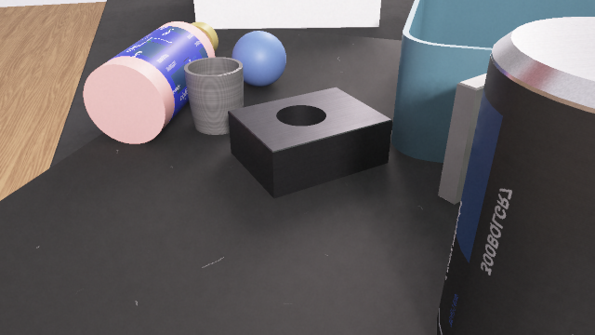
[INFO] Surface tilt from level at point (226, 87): 89 deg
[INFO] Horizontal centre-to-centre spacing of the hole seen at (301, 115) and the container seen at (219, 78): 3 inches
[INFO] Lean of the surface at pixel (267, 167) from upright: 0 deg
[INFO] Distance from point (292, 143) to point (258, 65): 5 inches
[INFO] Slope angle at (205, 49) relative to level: 68 deg
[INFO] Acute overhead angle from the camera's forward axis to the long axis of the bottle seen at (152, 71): 9 deg
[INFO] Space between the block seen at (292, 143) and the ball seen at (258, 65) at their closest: 3 inches
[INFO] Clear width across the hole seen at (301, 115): 1 inch
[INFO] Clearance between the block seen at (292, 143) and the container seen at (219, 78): 1 inch
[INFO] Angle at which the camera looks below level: 31 deg
